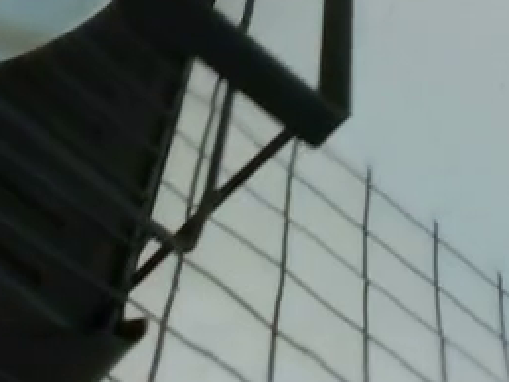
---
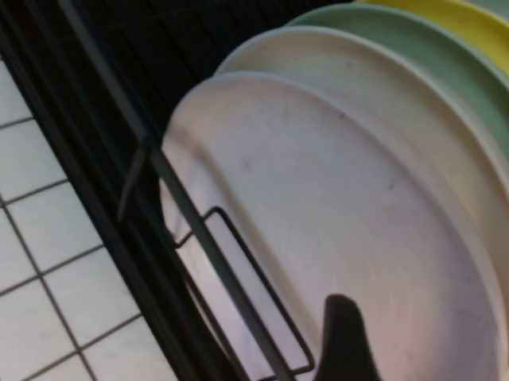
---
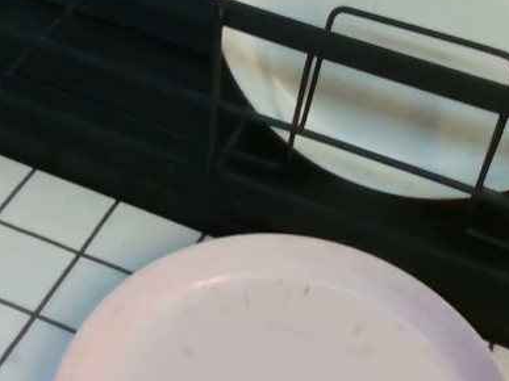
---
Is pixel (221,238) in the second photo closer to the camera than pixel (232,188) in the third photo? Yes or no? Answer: Yes
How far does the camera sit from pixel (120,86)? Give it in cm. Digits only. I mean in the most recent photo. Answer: 46.6
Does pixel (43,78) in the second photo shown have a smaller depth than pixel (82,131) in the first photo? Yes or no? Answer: Yes
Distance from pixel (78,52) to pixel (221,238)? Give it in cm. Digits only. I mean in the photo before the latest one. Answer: 18.8
